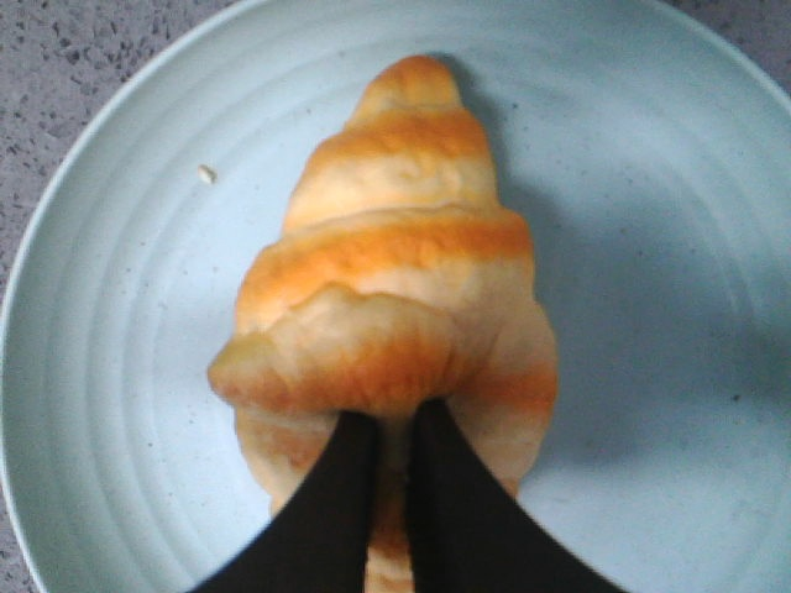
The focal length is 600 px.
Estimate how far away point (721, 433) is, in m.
0.16
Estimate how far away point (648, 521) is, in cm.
16.3
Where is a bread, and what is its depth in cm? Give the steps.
Position in the image: (388, 302)
Opposite edges: (268, 491), (509, 210)
Span in pixels = sqrt((509 - 268)^2 + (491 - 210)^2) = 370 px
Actual span ≈ 7.9 cm
Depth = focal length * actual span / span in pixels = 600 * 7.9 / 370 = 12.8 cm
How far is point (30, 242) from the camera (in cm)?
13.7
